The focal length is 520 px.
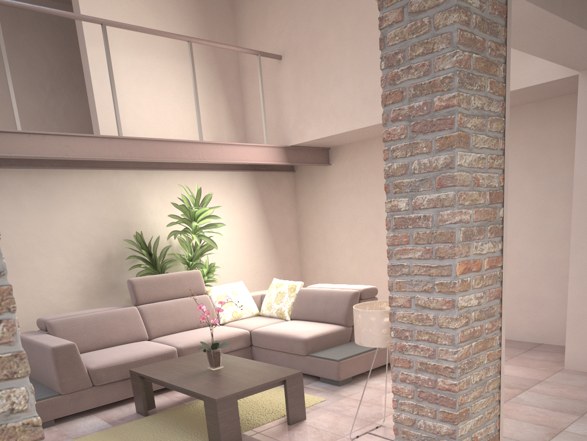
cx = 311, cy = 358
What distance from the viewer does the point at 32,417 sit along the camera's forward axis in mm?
1194

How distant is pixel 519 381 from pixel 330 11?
419 centimetres

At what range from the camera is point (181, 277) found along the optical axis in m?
5.24

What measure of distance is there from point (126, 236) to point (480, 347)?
14.6ft

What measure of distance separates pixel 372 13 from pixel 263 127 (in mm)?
1637

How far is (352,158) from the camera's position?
252 inches

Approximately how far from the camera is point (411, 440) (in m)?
2.74

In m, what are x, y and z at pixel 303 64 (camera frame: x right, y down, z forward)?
(-0.08, -3.25, 5.74)

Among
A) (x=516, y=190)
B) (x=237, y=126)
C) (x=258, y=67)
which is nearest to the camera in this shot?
(x=516, y=190)

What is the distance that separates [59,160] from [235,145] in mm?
1797

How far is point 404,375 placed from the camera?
105 inches

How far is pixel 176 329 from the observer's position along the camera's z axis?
16.5 ft

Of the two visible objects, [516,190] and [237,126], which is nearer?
[516,190]

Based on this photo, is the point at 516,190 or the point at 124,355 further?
the point at 516,190

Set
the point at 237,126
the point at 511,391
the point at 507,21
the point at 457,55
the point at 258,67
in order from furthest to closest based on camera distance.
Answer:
the point at 237,126 > the point at 258,67 > the point at 511,391 > the point at 507,21 > the point at 457,55

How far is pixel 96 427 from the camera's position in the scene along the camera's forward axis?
3.79 meters

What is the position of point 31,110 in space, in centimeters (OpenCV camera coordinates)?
(-350, -312, 652)

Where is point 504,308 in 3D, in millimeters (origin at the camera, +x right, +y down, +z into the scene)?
(991, -260, 2659)

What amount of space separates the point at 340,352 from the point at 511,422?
1623mm

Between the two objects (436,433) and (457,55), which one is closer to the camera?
(457,55)

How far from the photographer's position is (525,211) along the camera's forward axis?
501 centimetres

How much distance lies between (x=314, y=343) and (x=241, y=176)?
10.4 feet

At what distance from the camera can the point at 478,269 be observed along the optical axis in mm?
2441
